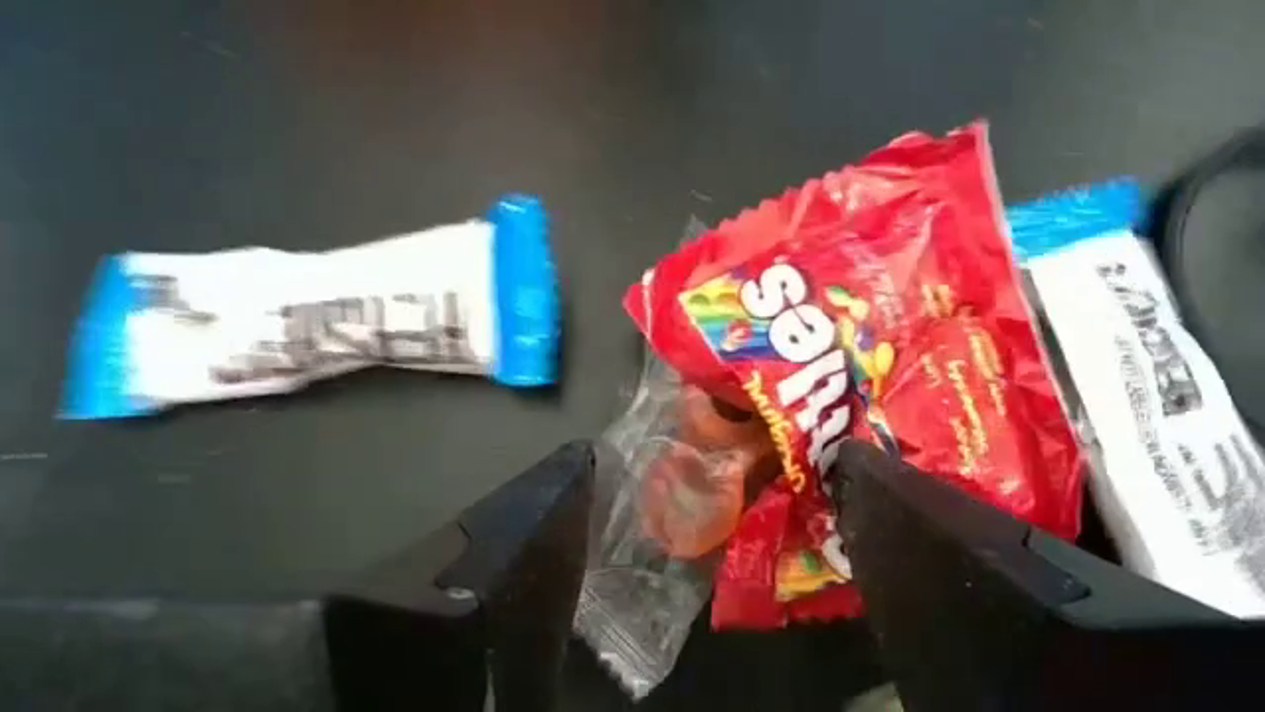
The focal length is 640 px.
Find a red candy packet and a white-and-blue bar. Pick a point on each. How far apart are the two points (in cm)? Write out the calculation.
Red candy packet: pixel (882, 366), depth ~ 9.8 cm
White-and-blue bar: pixel (297, 325), depth ~ 11.6 cm
Difference in the image plane ~ 10.0 cm
Depth difference = 11.6 - 9.8 = 1.8 cm
Total distance = sqrt(difference in the image plane**2 + depth difference**2) = sqrt(10.0**2 + 1.8**2) = 10.2 cm
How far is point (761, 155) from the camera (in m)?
0.138
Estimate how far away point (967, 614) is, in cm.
6.6
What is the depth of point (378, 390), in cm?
12.5
